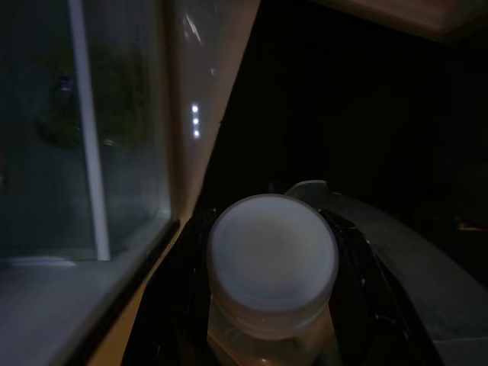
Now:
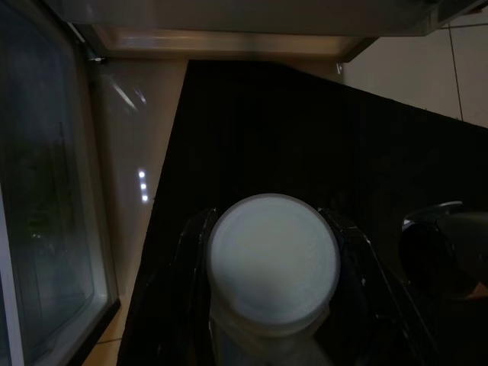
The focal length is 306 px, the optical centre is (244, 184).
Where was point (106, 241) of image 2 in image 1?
[170, 160]
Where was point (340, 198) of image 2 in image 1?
[412, 141]
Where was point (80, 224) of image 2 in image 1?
[149, 139]
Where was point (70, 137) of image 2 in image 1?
[144, 44]
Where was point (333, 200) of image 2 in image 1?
[404, 142]
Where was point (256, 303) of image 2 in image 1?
moved
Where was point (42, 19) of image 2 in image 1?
out of view
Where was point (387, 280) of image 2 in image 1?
on the gripper
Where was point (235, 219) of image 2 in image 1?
moved
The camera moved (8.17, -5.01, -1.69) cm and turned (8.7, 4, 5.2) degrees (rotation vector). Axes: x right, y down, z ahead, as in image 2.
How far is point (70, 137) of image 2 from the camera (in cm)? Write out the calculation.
Match in image 1: (144, 44)
Lens distortion: small
Corrected for the turn = (144, 44) rotated by (-8.7, -4, -5.2) degrees = (116, 104)
Shift in x = 116 - 70 = 46 px
Pixels from centre = 116 - 244 = -128 px
Depth = (focal length * move right - pixels from centre * move ahead) / shift = (306 * 8.17 - (-128) * (-1.69)) / 46 = (2500.02 - 216.32) / 46 = 2283.7 / 46 = 49.6 cm
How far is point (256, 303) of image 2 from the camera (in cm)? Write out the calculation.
Match in image 1: it moved, so can't triangulate
Estimated depth: about 7.3 cm
